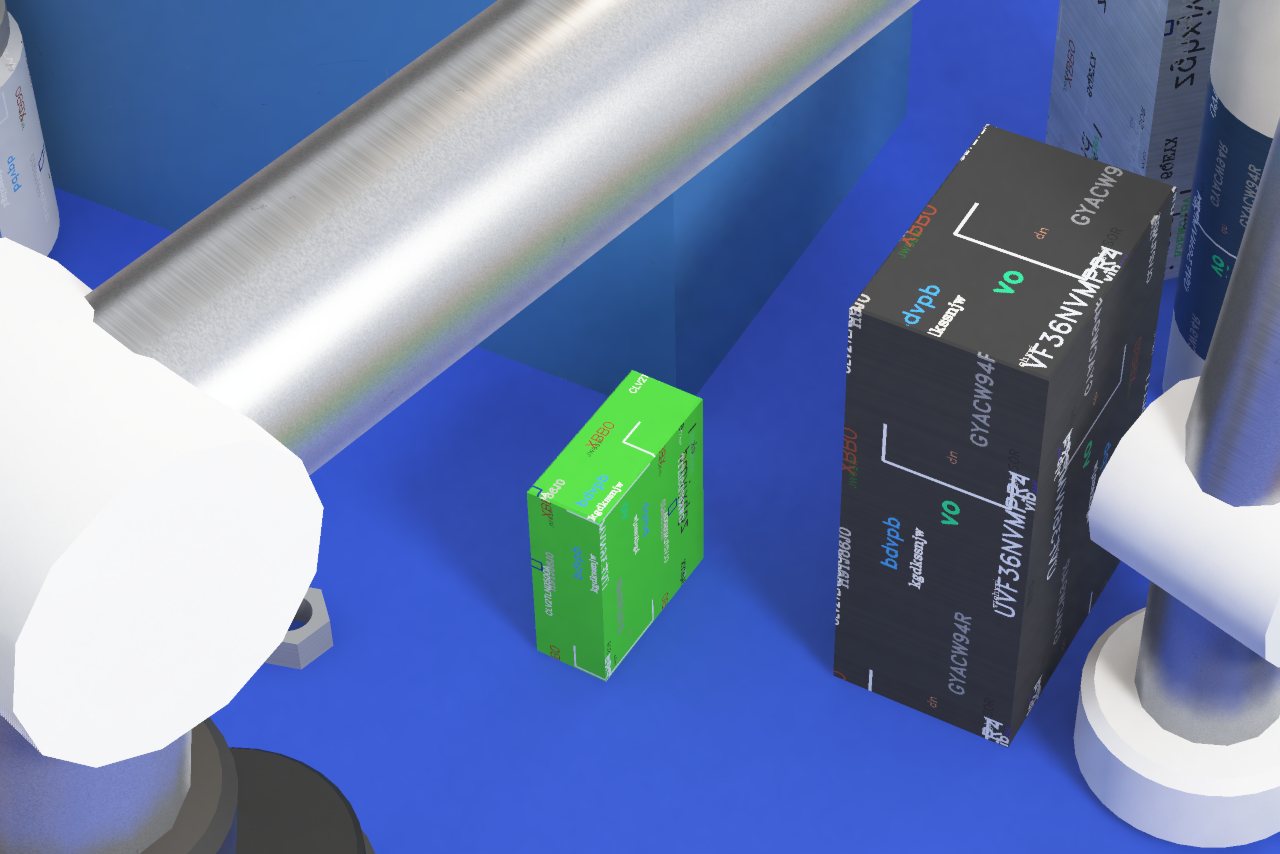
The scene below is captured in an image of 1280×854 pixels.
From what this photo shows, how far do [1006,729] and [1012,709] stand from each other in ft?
0.036

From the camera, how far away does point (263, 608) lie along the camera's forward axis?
0.503 meters

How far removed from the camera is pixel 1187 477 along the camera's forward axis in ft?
2.917

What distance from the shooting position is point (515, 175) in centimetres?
51.9

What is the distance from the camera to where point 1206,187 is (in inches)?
40.33

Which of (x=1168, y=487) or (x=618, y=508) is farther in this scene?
(x=618, y=508)

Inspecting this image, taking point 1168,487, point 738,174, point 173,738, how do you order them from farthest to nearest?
point 738,174, point 1168,487, point 173,738

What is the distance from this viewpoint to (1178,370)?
1.087 meters

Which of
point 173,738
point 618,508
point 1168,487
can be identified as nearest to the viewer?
point 173,738

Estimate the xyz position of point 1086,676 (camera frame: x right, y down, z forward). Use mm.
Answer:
(146, 82, 976)

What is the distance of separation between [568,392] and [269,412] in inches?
24.52

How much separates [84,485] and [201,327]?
43 millimetres

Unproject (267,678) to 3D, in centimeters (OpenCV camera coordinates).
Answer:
(-12.8, 8.6, 102.4)

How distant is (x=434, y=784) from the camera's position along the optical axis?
0.990 m

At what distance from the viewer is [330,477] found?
3.575ft

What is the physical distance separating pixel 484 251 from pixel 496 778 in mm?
498

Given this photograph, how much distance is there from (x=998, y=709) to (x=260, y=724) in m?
0.248

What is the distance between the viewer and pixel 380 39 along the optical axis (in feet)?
3.444

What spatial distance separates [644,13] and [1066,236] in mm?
402

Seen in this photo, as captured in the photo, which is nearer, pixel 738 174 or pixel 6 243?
pixel 6 243

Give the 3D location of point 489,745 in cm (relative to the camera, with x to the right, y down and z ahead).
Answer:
(-5.1, 10.7, 100.1)

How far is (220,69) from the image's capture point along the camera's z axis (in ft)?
3.624

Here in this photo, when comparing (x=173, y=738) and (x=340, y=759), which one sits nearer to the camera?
(x=173, y=738)
